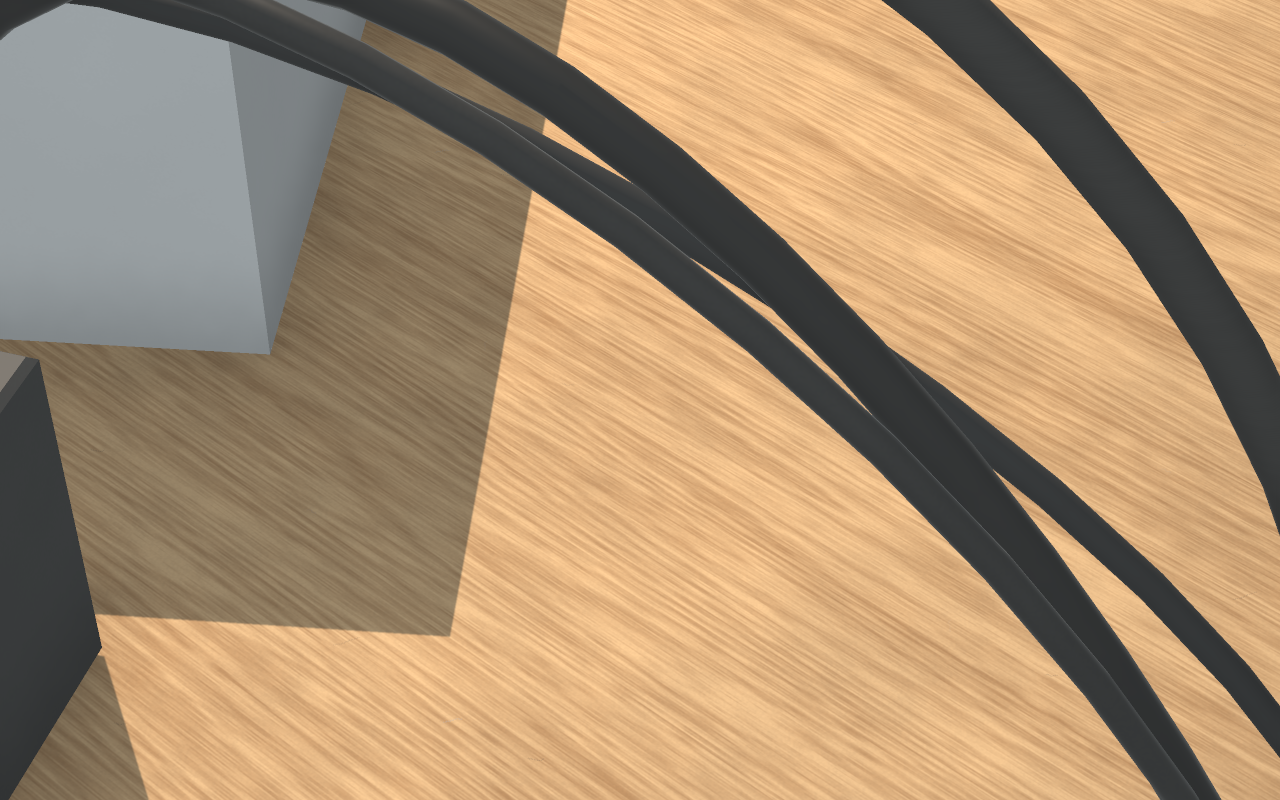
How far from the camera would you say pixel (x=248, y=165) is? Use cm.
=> 68.1 cm
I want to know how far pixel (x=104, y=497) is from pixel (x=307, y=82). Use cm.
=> 15.2 cm
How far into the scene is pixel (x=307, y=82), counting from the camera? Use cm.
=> 75.6 cm
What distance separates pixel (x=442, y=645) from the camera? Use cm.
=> 64.1 cm
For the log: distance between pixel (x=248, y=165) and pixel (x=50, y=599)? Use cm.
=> 14.3 cm
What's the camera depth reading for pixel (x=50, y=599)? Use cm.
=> 60.2 cm
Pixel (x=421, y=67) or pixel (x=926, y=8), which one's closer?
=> Pixel (x=926, y=8)
